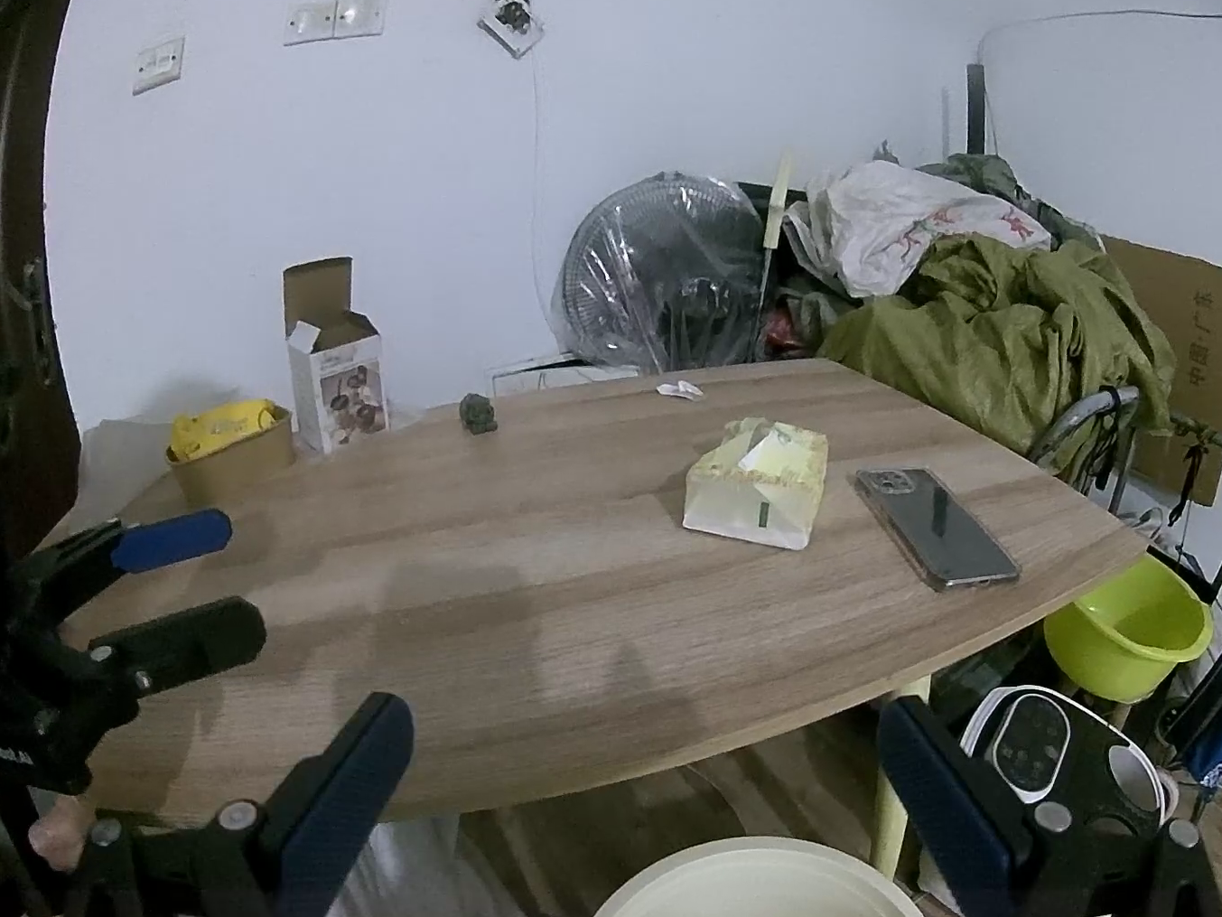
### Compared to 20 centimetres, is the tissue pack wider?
no

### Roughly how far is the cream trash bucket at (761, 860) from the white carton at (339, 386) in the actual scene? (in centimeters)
61.2 centimetres

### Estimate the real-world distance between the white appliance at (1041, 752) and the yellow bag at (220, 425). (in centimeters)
112.6 centimetres

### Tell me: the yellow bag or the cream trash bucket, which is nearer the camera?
the cream trash bucket

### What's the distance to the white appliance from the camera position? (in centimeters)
57.7 centimetres

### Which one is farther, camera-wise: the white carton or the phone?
the white carton

